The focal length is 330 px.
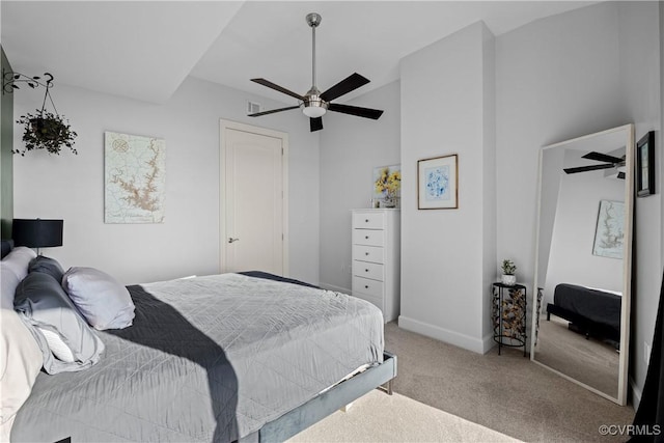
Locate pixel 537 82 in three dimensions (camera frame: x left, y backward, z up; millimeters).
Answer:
(-1794, -2867, 1211)

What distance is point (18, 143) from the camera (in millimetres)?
2768

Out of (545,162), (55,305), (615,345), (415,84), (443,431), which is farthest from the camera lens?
(415,84)

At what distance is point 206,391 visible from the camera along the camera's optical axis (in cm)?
133

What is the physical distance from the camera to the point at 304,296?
2.29 meters

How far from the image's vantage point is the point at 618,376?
7.02 ft

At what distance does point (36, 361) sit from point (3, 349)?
14 centimetres

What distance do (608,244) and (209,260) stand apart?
3.76 m

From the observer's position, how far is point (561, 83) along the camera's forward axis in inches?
108

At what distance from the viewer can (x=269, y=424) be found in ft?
4.97

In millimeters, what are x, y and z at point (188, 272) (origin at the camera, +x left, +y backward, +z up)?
(1635, -3744, -578)

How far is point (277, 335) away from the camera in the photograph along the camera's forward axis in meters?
1.62

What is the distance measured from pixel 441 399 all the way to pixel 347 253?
8.53 feet

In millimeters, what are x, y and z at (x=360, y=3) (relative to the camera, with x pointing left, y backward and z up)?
(-224, -2582, 1709)

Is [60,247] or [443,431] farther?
[60,247]

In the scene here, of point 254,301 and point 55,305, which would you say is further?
point 254,301

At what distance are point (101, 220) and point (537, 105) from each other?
164 inches

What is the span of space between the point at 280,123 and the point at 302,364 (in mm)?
3610

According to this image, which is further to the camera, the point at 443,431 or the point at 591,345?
the point at 591,345

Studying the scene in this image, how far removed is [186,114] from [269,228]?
1.70 metres

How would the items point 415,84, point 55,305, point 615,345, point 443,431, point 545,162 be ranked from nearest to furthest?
point 55,305 < point 443,431 < point 615,345 < point 545,162 < point 415,84

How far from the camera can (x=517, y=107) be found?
9.80 ft

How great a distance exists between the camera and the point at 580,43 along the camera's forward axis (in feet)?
8.63
